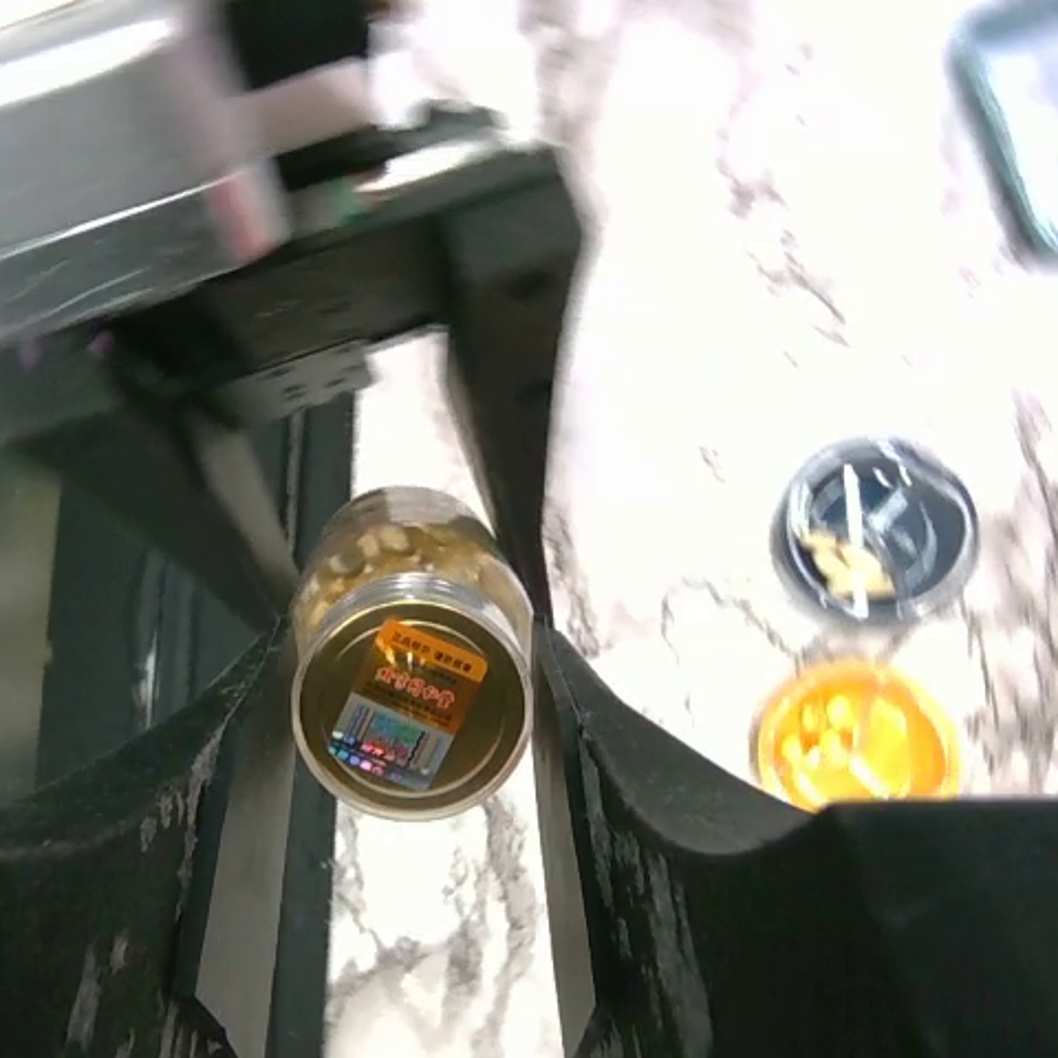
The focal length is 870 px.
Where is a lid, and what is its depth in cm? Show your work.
Pixel: (851, 732)
Endpoints: (754, 742), (949, 722)
Span in the image = √((949 − 754)² + (742 − 722)²) = 196 px
True span ≈ 7.5 cm
Depth = focal length × true span / span in the image = 870 × 7.5 / 196 = 33.3 cm
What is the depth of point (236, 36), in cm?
7.8
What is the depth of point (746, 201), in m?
0.397
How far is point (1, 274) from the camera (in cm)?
8.0
